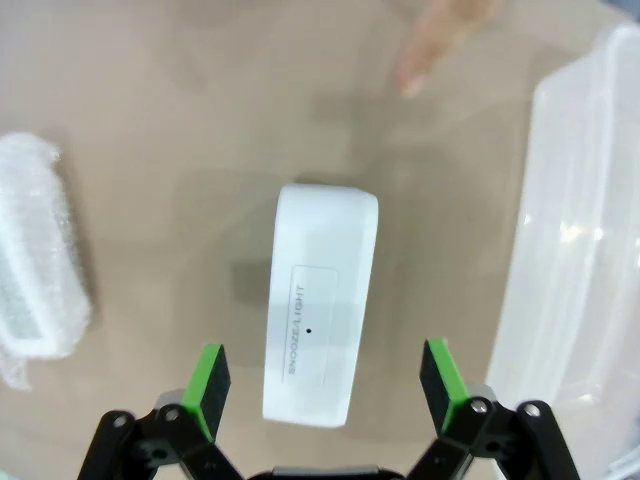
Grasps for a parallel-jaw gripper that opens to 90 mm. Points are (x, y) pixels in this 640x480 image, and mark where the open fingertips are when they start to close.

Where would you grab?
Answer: [[252, 297], [374, 307]]

